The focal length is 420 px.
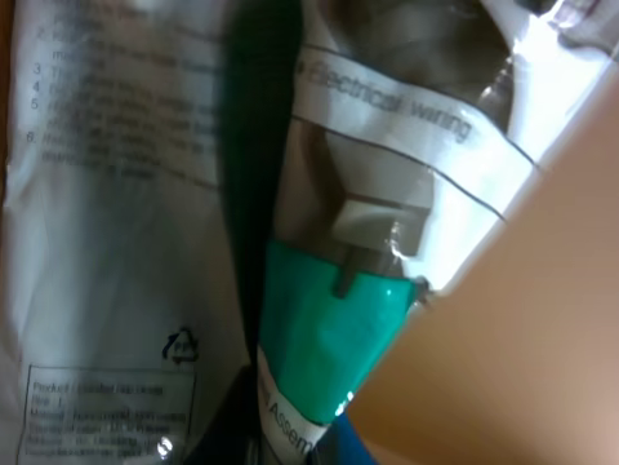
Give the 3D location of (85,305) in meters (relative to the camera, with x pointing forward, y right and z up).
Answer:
(0.099, -0.055, -0.018)

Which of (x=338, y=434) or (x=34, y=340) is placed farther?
(x=34, y=340)

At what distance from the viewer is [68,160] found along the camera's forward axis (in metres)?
0.095

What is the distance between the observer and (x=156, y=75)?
95mm

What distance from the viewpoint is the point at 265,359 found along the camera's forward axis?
69 mm

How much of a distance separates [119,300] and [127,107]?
47mm

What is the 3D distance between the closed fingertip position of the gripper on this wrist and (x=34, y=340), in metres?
0.061

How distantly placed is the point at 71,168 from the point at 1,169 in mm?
16

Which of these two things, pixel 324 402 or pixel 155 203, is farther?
pixel 155 203

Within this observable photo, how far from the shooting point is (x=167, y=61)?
95mm

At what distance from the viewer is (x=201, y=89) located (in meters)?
0.098

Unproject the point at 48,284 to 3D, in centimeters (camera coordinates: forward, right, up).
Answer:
(9.7, -6.3, -1.3)

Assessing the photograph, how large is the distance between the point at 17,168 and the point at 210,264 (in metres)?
0.050

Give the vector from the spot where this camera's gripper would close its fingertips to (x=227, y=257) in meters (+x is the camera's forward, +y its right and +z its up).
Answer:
(0.012, -0.015, 0.028)

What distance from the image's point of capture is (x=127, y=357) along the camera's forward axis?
103mm

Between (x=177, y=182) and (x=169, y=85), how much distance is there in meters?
0.023

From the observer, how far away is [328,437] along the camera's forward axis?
6.3cm

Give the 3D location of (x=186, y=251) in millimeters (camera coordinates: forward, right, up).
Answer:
(105, -32, -5)

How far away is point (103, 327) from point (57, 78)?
0.060 m

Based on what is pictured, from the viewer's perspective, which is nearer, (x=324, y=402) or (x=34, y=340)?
(x=324, y=402)

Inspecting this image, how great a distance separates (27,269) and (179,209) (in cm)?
3.9

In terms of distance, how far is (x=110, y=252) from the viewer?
10.0cm

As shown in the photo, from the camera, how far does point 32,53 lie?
0.086 meters
